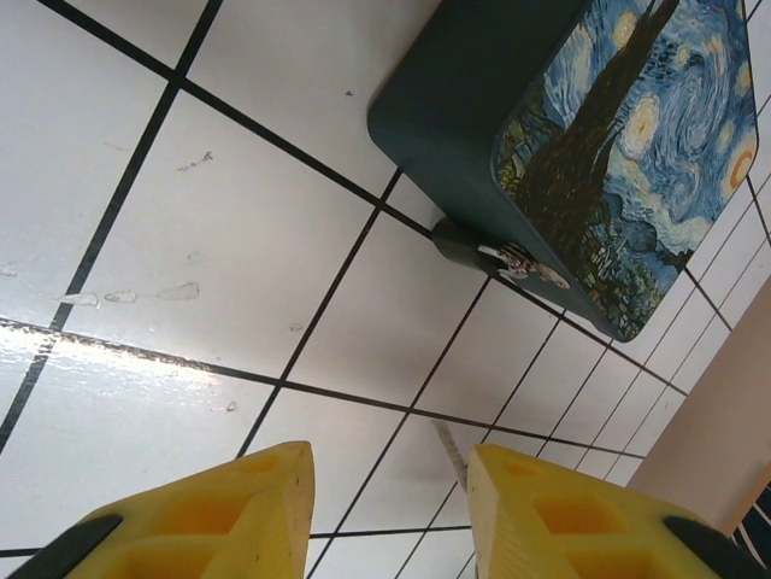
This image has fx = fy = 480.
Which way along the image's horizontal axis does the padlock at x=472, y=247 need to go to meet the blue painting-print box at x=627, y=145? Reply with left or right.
right
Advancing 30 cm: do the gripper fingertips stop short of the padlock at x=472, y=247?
No.
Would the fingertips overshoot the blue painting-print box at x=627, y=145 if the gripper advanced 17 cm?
Yes.
